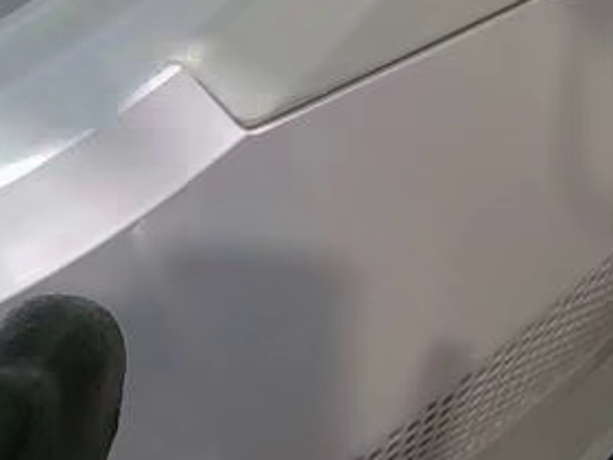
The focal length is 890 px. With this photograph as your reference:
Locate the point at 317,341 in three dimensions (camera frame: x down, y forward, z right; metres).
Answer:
(0.028, 0.223, 0.003)

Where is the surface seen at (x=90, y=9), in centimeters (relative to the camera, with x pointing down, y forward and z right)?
(-4.5, 18.3, -4.4)

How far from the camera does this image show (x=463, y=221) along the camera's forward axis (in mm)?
245

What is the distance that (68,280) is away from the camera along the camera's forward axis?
0.555ft

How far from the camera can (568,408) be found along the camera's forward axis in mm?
368

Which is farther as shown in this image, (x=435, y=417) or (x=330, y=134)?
(x=435, y=417)

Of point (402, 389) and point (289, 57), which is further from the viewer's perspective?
point (402, 389)

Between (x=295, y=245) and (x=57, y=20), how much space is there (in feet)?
0.23

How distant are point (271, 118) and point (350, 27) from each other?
2.7cm

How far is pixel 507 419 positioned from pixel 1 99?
0.23 m

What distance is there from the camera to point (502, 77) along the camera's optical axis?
0.23 metres

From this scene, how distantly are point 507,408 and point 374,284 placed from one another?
12.2cm

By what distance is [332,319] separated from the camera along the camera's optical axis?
223 mm

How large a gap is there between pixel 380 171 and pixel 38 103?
80 millimetres

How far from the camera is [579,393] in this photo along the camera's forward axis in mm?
371

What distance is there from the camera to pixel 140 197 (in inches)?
6.87

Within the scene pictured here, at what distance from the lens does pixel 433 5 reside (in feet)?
0.67

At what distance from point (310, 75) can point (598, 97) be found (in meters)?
0.12

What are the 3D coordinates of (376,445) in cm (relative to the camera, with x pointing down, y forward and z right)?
(6.5, 26.6, 2.1)

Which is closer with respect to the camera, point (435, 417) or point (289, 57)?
point (289, 57)

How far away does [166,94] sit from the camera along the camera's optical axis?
7.12 inches
